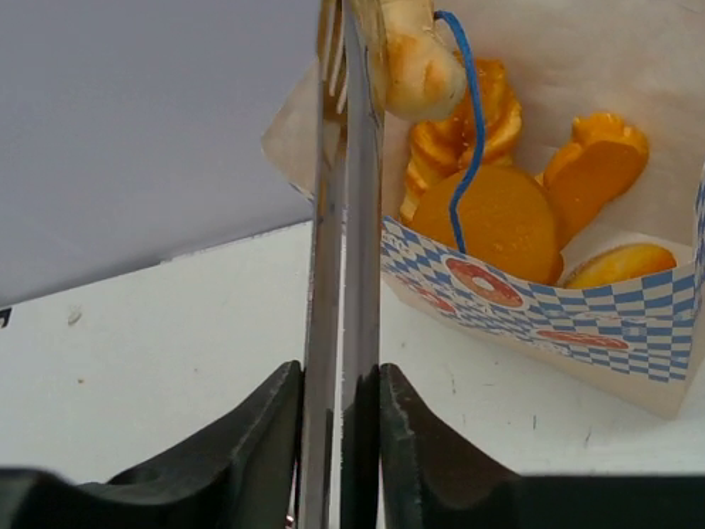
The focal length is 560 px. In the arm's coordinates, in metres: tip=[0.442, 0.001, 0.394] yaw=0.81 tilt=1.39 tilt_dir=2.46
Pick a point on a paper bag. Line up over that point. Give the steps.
Paper bag: at (683, 50)
Spot straight below the gripper: (340, 376)
Gap right in the image ≈ 0.151 m
Gap up in the image ≈ 0.253 m
Image right, in the arm's axes = (cos(yaw), sin(yaw)) = (cos(0.81), sin(0.81)) = (0.689, 0.724)
Image up, in the arm's axes = (-sin(yaw), cos(yaw)) = (-0.724, 0.689)
Move = gap right × image right + gap up × image up = 0.151 × (0.689, 0.724) + 0.253 × (-0.724, 0.689) = (-0.079, 0.284) m
New position = tip + move = (0.442, 0.001) + (-0.079, 0.284) = (0.363, 0.285) m
Distance to move = √((-0.079)² + 0.284²) = 0.295 m
Already lined up (within 0.02 m)? 0.295 ≥ 0.02, so no
